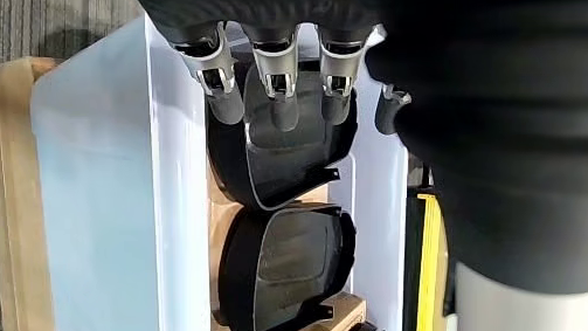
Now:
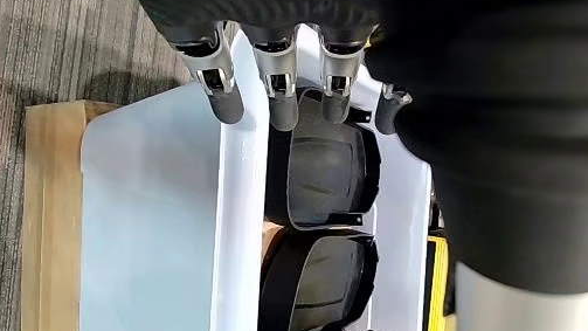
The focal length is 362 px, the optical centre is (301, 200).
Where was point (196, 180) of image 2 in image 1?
[141, 128]
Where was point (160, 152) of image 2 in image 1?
[104, 102]
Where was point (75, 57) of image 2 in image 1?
[24, 15]
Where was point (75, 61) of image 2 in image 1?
[25, 19]
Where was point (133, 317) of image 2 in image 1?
[98, 278]
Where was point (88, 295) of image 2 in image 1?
[55, 260]
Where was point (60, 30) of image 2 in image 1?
out of view
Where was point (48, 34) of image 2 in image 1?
out of view
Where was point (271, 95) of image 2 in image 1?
on the gripper
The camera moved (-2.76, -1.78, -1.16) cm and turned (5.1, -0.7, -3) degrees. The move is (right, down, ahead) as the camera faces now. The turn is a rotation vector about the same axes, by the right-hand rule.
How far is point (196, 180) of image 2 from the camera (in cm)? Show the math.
Same point in image 1: (141, 128)
Lens distortion: small
With the camera's turn undone = (141, 128) rotated by (-5.1, 0.7, 3) degrees = (152, 153)
Parallax in x = 152 − 196 = -44 px
Pixels from centre = 152 − 301 = -149 px
Depth = (focal length × move right − pixels from centre × move ahead) / parallax = (362 × (-2.76) − (-149) × (-1.16)) / (-44) = (-999.12 − 172.84) / (-44) = -1171.96 / (-44) = 26.6 cm
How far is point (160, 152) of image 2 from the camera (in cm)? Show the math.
Same point in image 1: (104, 102)
Lens distortion: small
With the camera's turn undone = (104, 102) rotated by (-5.1, 0.7, 3) degrees = (118, 127)
Parallax in x = 118 − 160 = -42 px
Pixels from centre = 118 − 301 = -183 px
Depth = (focal length × move right − pixels from centre × move ahead) / parallax = (362 × (-2.76) − (-183) × (-1.16)) / (-42) = (-999.12 − 212.28) / (-42) = -1211.4 / (-42) = 28.8 cm
